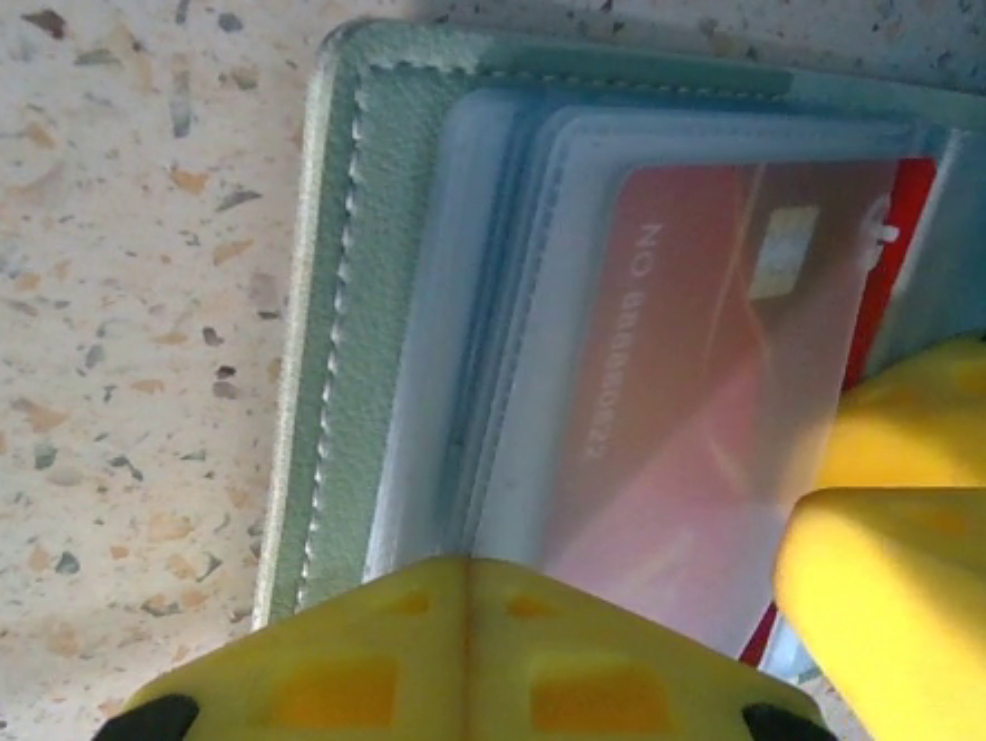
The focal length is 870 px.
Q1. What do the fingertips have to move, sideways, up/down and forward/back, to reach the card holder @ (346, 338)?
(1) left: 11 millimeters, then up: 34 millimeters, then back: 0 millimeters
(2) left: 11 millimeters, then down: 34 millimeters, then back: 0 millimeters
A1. 1

